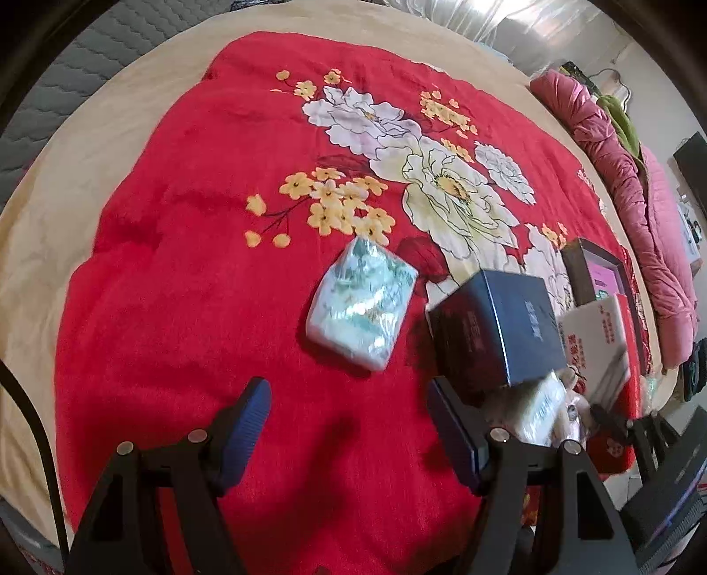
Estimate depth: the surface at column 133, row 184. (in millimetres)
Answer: 151 millimetres
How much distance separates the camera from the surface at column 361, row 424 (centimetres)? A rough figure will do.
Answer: 16 centimetres
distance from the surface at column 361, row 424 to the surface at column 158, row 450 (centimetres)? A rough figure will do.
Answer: 12 centimetres
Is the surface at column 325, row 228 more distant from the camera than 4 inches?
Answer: yep
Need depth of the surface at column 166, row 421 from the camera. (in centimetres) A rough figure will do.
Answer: 12 centimetres
